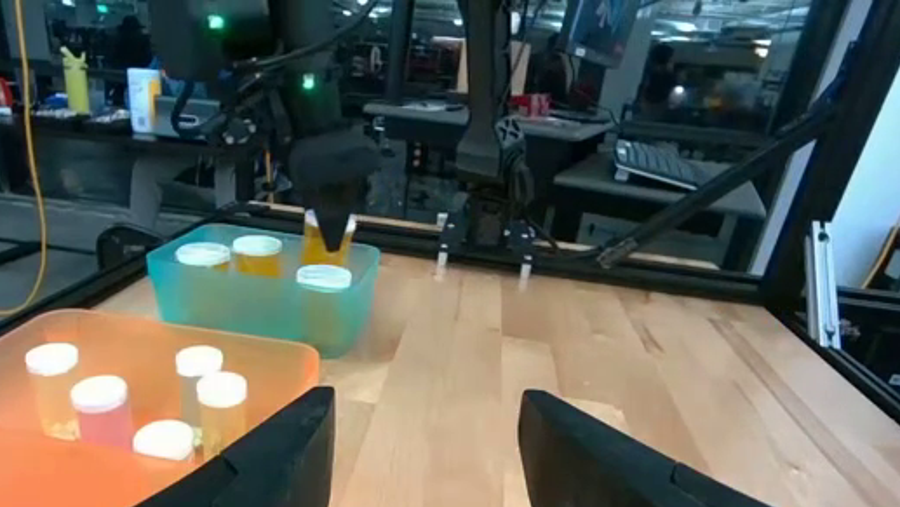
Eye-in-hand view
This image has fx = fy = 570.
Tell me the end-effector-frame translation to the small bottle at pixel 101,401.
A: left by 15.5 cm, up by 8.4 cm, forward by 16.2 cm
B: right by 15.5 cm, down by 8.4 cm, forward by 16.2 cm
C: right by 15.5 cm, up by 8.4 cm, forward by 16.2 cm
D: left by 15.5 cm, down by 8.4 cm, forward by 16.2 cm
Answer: D
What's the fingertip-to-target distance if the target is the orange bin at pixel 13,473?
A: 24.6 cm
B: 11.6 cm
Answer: A
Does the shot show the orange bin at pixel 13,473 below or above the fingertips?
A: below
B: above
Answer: A
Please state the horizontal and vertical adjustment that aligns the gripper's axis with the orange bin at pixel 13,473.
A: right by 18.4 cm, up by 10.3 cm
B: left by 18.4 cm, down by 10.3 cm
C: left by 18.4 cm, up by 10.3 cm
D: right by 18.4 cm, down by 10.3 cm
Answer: B
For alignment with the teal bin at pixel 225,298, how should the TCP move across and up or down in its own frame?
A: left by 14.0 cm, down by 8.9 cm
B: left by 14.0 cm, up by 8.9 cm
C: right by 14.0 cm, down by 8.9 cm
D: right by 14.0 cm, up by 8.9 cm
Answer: A
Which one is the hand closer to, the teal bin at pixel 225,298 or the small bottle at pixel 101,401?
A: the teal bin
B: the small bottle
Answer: B
